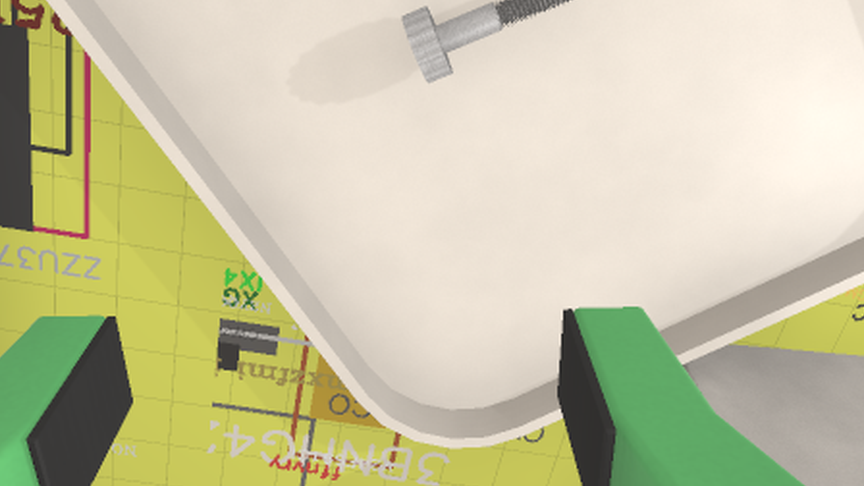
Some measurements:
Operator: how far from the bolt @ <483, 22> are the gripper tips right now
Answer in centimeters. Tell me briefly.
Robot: Straight-line range from the fingertips to the bolt @ <483, 22>: 17.6 centimeters.
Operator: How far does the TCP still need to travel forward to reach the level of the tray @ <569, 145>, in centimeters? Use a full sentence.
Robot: Along where the gripper points, the separation between its tips and the tray @ <569, 145> is 19.0 centimeters.
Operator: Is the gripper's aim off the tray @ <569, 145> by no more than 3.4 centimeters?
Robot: Nope.
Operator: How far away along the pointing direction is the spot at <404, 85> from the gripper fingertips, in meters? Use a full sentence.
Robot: The approach-axis offset between the TCP and the spot at <404, 85> is 0.189 meters.
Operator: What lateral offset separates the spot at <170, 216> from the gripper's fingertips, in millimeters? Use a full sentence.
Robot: The lateral shift required before the jaws line up with the spot at <170, 216> is 85 millimeters to the left.
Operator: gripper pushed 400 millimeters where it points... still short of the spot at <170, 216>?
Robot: Nope.
